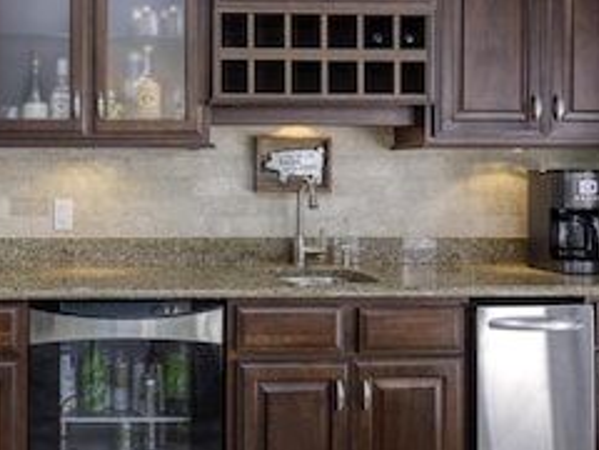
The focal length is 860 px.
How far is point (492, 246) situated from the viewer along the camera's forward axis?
3.64 m

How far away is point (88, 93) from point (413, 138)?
4.06 feet

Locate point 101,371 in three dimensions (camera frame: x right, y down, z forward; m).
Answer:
(-0.64, 0.47, 2.71)

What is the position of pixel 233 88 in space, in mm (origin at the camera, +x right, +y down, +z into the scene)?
(-239, -483, 3032)

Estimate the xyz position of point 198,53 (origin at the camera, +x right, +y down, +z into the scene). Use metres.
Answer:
(-0.35, -0.60, 2.95)

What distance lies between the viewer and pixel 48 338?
2.61 meters

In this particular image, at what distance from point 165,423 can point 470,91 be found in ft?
5.25

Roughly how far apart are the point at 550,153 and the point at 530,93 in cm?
45

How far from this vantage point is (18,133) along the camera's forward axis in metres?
2.82

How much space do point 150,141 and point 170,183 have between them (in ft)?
1.26

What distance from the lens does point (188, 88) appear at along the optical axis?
9.70ft

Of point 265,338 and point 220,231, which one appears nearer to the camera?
point 265,338

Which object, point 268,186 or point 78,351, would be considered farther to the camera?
point 268,186

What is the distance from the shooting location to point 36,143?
2854 mm

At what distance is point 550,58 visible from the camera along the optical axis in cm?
331

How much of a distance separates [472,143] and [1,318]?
1.78m

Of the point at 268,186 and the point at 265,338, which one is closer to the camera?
the point at 265,338

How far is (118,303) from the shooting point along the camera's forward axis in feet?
8.73

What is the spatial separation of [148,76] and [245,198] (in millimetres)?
679

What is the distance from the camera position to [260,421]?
2.78 m

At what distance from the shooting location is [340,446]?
284 centimetres
